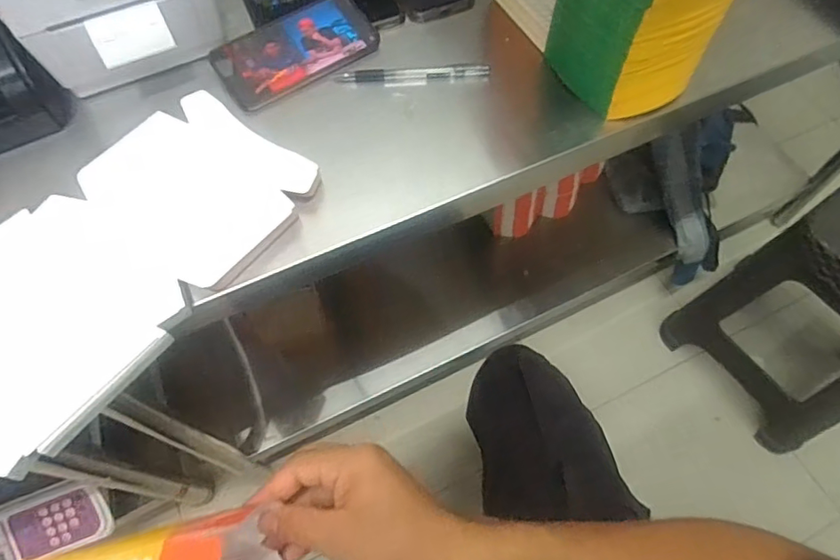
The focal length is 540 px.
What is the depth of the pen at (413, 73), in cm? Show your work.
Edges: (336, 78), (489, 71)
Actual span across the line of sight ≈ 15.6 cm
Apparent span = sqrt((489 - 336)^2 + (78 - 71)^2) = 153 px
Depth = focal length * actual span / apparent span = 540 * 15.6 / 153 = 55.1 cm
